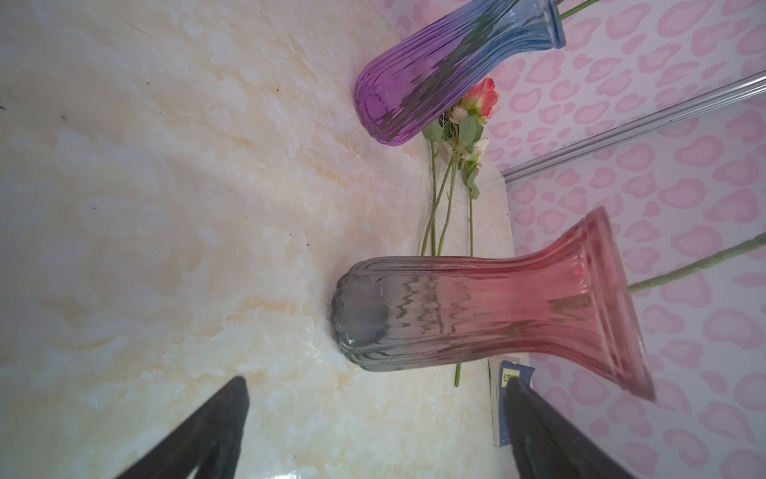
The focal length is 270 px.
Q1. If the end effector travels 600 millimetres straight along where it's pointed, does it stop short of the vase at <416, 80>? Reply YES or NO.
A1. NO

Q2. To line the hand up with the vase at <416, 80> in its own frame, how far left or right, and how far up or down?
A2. right 56 millimetres; up 102 millimetres

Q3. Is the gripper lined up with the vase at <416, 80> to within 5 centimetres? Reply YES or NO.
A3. NO

